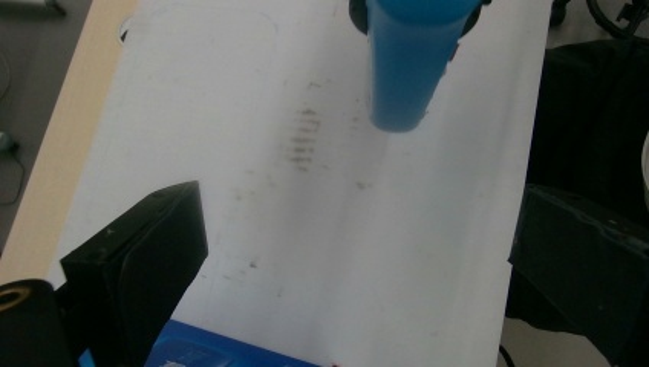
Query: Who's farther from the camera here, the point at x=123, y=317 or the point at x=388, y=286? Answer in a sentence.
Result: When the point at x=123, y=317 and the point at x=388, y=286 are compared by camera distance, the farther is the point at x=388, y=286.
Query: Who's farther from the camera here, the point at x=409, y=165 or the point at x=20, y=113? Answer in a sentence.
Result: When the point at x=409, y=165 and the point at x=20, y=113 are compared by camera distance, the farther is the point at x=20, y=113.
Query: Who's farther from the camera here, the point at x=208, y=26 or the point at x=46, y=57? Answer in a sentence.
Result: When the point at x=208, y=26 and the point at x=46, y=57 are compared by camera distance, the farther is the point at x=46, y=57.
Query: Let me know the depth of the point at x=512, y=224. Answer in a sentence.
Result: By my estimate, the point at x=512, y=224 is 0.332 m from the camera.
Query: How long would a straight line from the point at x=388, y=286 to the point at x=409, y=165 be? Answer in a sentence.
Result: The distance of the point at x=388, y=286 from the point at x=409, y=165 is about 0.128 m.
